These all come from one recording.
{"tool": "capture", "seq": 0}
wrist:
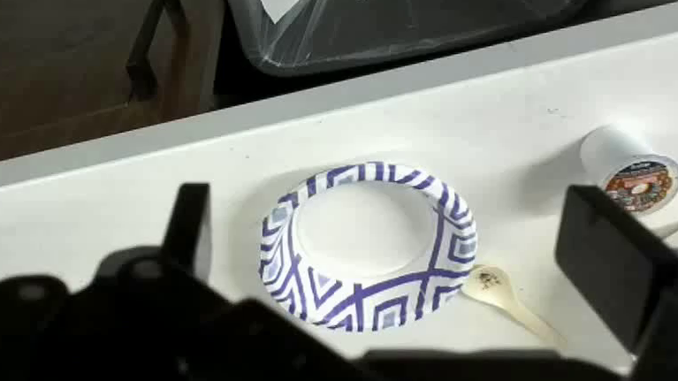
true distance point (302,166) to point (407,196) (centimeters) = 8
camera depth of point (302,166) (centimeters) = 45
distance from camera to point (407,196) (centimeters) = 47
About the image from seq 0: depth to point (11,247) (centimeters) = 48
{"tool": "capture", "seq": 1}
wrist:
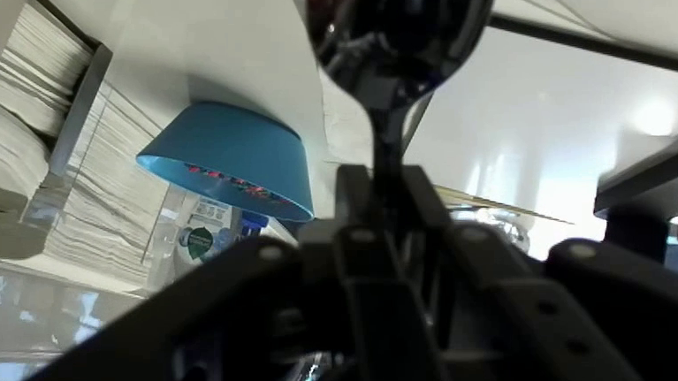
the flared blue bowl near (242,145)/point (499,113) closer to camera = point (499,113)
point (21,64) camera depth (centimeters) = 43
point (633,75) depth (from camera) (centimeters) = 32
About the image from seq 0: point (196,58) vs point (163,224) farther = point (196,58)
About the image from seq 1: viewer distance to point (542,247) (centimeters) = 69
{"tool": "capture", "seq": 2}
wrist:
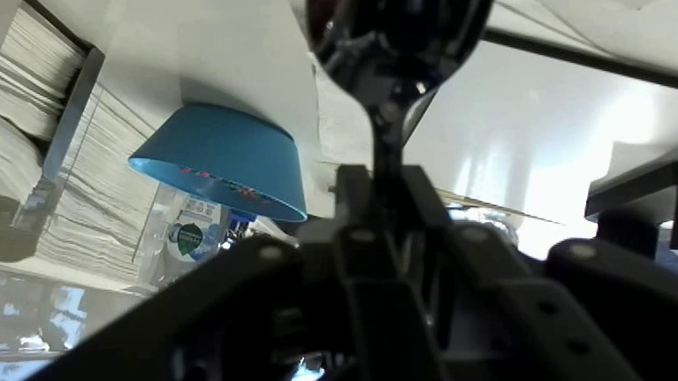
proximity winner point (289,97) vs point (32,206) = point (289,97)
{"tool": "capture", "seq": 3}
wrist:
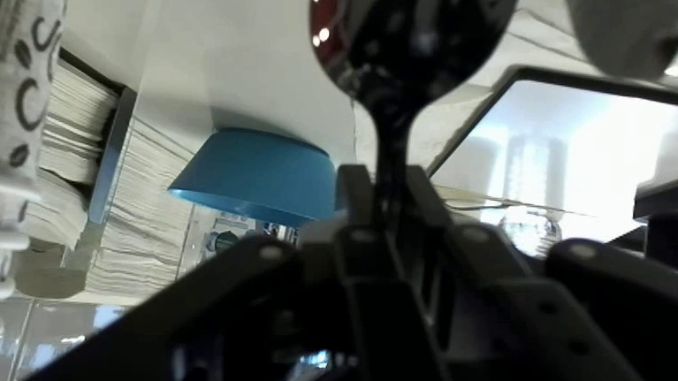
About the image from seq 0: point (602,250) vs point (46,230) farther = point (46,230)
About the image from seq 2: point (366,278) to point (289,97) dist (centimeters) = 38
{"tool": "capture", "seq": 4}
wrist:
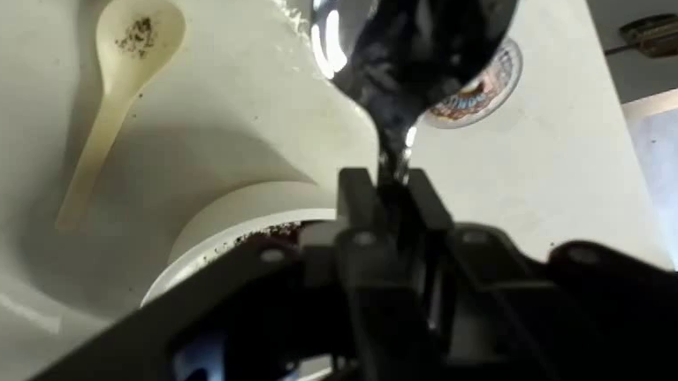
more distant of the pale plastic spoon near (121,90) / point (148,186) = point (148,186)
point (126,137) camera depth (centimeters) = 31
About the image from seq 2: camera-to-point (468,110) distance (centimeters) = 40
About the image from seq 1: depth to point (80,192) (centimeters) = 63
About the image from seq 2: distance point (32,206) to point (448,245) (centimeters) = 53
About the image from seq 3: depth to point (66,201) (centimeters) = 46
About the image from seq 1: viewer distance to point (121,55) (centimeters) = 51
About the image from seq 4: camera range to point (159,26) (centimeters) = 27
